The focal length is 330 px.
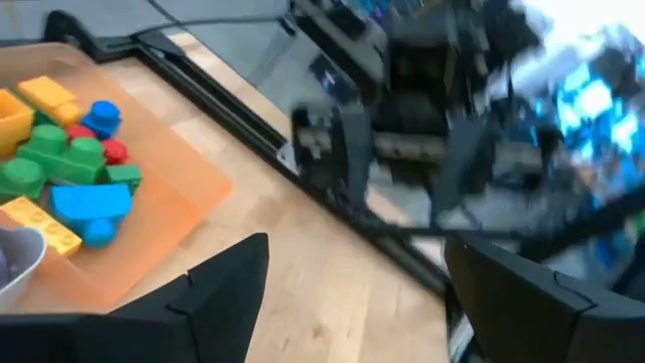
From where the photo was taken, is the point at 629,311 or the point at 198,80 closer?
the point at 629,311

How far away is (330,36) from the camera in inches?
32.64

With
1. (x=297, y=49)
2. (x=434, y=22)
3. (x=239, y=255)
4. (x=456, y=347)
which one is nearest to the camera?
(x=239, y=255)

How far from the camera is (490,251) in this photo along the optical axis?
85 millimetres

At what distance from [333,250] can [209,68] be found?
419 millimetres

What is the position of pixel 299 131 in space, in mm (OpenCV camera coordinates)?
(-20, -42, 257)

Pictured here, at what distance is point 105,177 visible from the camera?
339 millimetres

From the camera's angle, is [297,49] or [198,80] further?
[297,49]

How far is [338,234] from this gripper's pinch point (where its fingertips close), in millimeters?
466

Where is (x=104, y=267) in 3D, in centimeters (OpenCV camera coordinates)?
(-21.3, 8.0, 31.3)

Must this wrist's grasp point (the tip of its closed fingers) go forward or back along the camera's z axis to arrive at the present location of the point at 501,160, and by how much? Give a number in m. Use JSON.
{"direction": "forward", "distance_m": 0.111}

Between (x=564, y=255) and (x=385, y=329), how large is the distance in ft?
1.030

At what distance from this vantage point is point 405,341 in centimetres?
51.1

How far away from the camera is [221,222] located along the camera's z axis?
1.420 ft

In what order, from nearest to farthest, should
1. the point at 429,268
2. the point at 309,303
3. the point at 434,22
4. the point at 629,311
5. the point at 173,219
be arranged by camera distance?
the point at 629,311 → the point at 434,22 → the point at 173,219 → the point at 309,303 → the point at 429,268

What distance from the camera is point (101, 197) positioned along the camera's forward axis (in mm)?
315

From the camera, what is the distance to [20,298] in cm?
25.9

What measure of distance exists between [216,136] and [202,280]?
49.1 centimetres

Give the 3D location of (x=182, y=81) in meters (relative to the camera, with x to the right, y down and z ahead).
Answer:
(-0.234, -0.171, 0.536)

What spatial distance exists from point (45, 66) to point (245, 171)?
269 mm

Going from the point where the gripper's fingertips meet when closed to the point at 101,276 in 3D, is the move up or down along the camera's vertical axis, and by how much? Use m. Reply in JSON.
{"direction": "down", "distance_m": 0.068}

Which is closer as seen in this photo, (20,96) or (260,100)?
(20,96)

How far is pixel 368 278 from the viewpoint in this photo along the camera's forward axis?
21.51 inches

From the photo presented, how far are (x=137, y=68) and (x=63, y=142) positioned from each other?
0.792 feet

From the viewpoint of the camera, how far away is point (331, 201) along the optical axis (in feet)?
1.926

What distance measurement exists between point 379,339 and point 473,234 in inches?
9.31

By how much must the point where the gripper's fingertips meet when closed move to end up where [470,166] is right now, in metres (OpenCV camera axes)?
(0.079, -0.030, 0.090)
